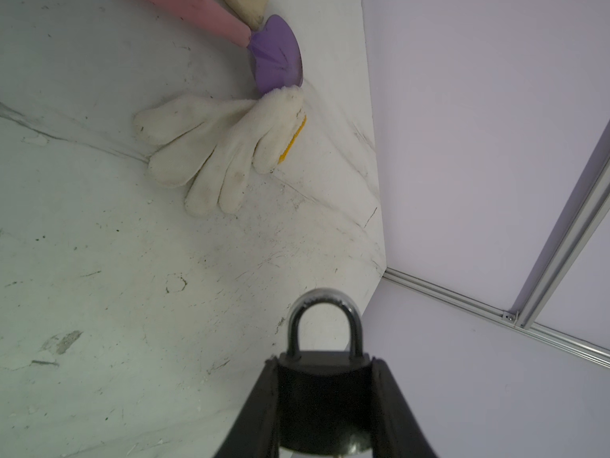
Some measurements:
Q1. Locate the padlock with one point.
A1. (324, 406)

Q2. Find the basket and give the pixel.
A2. The camera can't see the basket from here.

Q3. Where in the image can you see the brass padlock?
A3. There isn't a brass padlock in this view.

